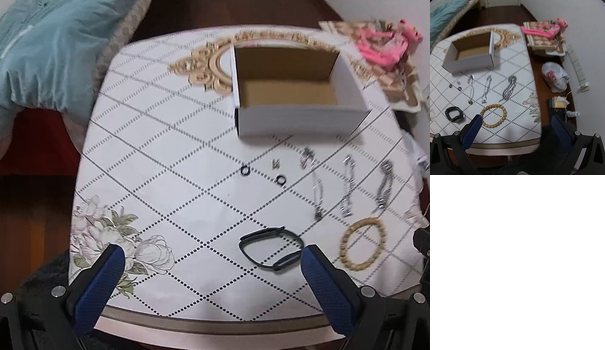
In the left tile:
- Please report the distance between the lens and the black wristband at (271, 250). I need it in cm.
- The depth is 24.4cm.
- Estimate depth: the spot at (122, 128). I need it in cm.
- That's 33.1cm.
- Is the spot at (153, 344) more in the foreground than the spot at (310, 143)?
- yes
- Depth-wise, how much farther is the white diamond-patterned desk at (175, 163) than the spot at (293, 287) in cm?
- Looks like 7.2cm.
- How far off is the spot at (80, 69) from whoever took this picture in cm?
- I'd estimate 31.9cm.
- How far off is the spot at (297, 285) from whoever took this picture in cm?
- About 22.5cm.
